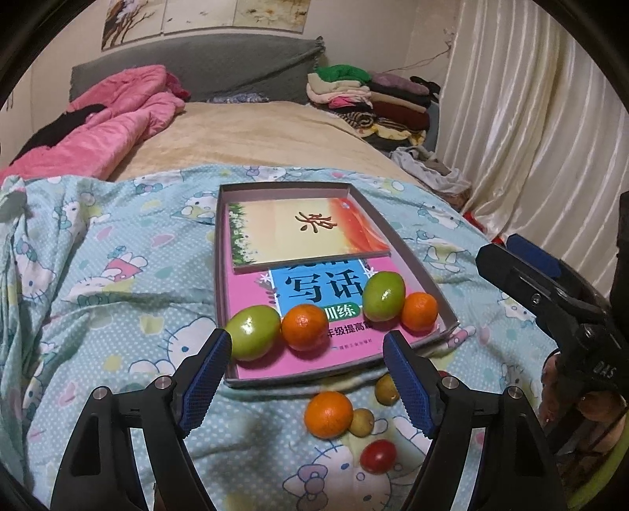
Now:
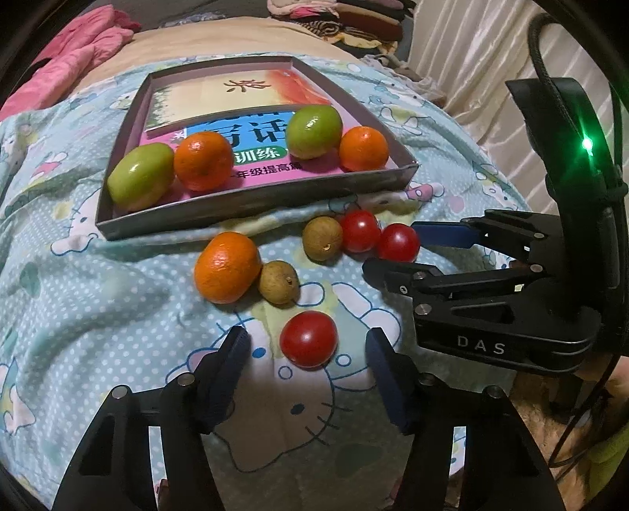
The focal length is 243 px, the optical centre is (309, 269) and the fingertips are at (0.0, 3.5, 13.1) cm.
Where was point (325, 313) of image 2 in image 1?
[389, 440]
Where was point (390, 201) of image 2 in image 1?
[436, 351]
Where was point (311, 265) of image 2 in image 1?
[380, 407]
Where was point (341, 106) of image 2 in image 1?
[398, 253]
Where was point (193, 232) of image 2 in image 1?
[302, 389]
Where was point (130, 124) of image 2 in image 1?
[221, 260]
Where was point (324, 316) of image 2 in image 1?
[389, 442]
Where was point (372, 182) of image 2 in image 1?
[426, 343]
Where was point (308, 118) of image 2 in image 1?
[382, 290]
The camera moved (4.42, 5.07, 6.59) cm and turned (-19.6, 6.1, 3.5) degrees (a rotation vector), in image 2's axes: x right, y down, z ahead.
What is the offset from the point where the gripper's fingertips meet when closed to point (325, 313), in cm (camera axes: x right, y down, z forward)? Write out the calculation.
In image 1: (389, 440)
Lens distortion: too large to triangulate
Estimated depth ~ 12.7 cm
Right of the camera = (x - centre x) * depth / focal length = (325 - 309) * 12.7 / 243 = 0.8 cm
Down from the camera = (y - centre y) * depth / focal length = (313 - 269) * 12.7 / 243 = 2.3 cm
From the fingertips = (right, down, depth) - fingertips = (0.8, 2.3, 12.7) - (0.0, 3.5, 13.1) = (0.8, -1.2, -0.4) cm
Would the fingertips close on that exact spot? maybe
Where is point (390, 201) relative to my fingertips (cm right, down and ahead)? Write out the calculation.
In image 1: (436, 351)
Lens distortion: too large to triangulate
Estimated depth ~ 17.2 cm
Right of the camera ~ 6.2 cm
Down from the camera ~ -5.2 cm
From the fingertips = (right, down, depth) - fingertips = (6.2, -5.2, 17.2) - (0.0, 3.5, 13.1) = (6.2, -8.7, 4.1) cm
Would the fingertips close on that exact spot? no
